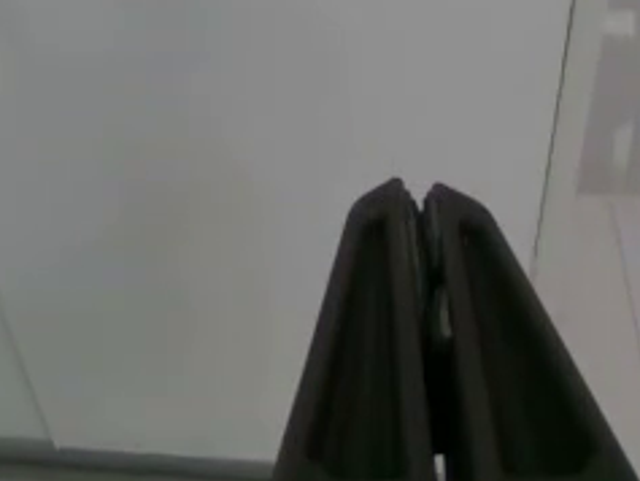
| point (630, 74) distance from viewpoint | 113.5 cm |
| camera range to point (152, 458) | 82.9 cm |
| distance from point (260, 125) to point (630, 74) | 77.5 cm |
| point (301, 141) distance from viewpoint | 51.9 cm |
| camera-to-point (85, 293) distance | 62.2 cm |
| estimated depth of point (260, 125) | 51.5 cm |
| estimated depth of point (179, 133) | 52.5 cm |
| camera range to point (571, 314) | 98.5 cm |
